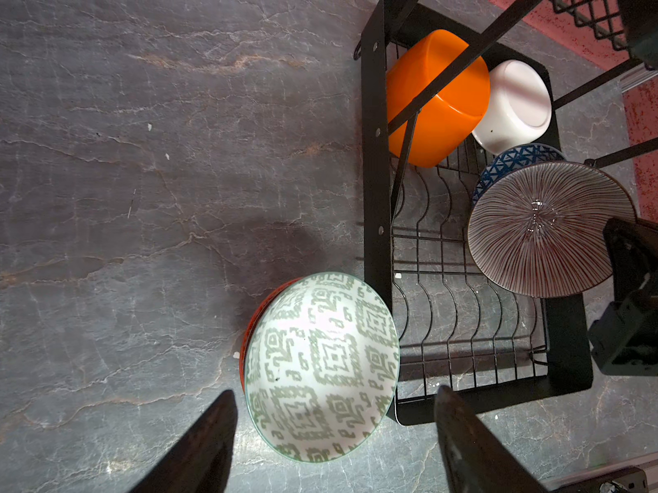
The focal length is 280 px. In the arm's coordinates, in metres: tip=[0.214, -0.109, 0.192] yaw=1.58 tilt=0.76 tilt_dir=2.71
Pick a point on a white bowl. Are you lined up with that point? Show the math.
White bowl: at (321, 370)
Spot straight below the gripper: (273, 350)
Offset right in the picture ≈ 0.041 m
Offset up in the picture ≈ -0.017 m
Picture right, in the arm's axes = (cos(yaw), sin(yaw)) = (cos(1.58), sin(1.58)) = (-0.009, 1.000)
Picture up, in the arm's axes = (-sin(yaw), cos(yaw)) = (-1.000, -0.009)
Move = offset right × picture right + offset up × picture up = 0.041 × (-0.009, 1.000) + (-0.017) × (-1.000, -0.009) = (0.017, 0.041) m
Goal = tip + move = (0.214, -0.109) + (0.017, 0.041) = (0.231, -0.068) m
Length of the move = √(0.017² + 0.041²) = 0.044 m
Lined up (within 0.02 m)? 0.044 ≥ 0.02, so no
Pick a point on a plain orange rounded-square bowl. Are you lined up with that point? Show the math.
Plain orange rounded-square bowl: at (452, 114)
Spot straight below the gripper: (273, 350)
Offset right in the picture ≈ 0.150 m
Offset up in the picture ≈ 0.195 m
Picture right, in the arm's axes = (cos(yaw), sin(yaw)) = (cos(1.58), sin(1.58)) = (-0.009, 1.000)
Picture up, in the arm's axes = (-sin(yaw), cos(yaw)) = (-1.000, -0.009)
Move = offset right × picture right + offset up × picture up = 0.150 × (-0.009, 1.000) + 0.195 × (-1.000, -0.009) = (-0.196, 0.148) m
Goal = tip + move = (0.214, -0.109) + (-0.196, 0.148) = (0.018, 0.039) m
Length of the move = √((-0.196)² + 0.148²) = 0.246 m
Lined up (within 0.02 m)? 0.246 ≥ 0.02, so no
